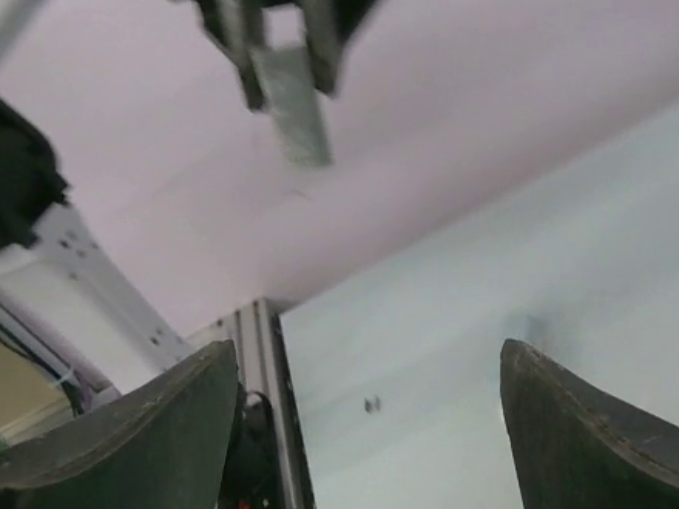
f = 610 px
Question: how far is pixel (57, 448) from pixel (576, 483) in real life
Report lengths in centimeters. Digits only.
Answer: 7.6

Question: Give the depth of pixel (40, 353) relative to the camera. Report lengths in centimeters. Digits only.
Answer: 80.4

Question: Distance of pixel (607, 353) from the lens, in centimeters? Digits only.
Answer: 52.8

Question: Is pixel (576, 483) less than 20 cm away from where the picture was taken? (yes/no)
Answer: yes

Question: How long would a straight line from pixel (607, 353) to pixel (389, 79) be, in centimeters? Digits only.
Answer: 40.8

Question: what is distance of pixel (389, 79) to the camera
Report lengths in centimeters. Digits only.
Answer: 73.7

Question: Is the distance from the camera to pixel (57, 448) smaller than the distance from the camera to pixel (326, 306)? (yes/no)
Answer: yes

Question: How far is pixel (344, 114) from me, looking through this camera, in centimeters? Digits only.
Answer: 75.0

